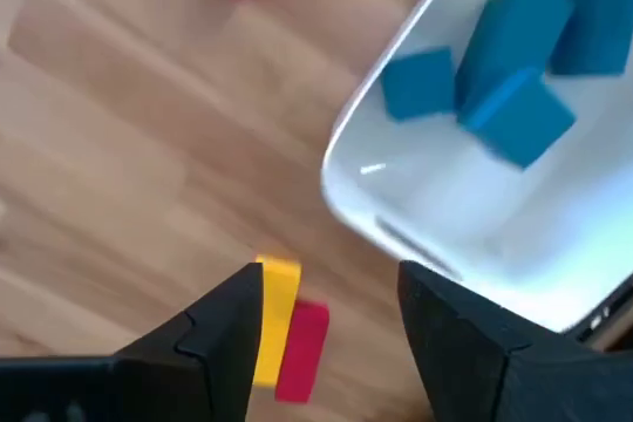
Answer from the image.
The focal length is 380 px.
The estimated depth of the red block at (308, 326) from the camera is 253mm.
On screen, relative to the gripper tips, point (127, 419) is lower.
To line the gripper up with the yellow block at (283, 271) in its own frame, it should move 21mm left and 64mm down.
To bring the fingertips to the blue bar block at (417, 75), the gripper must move 48mm right, 53mm up and 103mm forward.
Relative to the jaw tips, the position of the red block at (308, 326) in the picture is lower.
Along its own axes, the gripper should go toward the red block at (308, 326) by 5mm left and 104mm down.
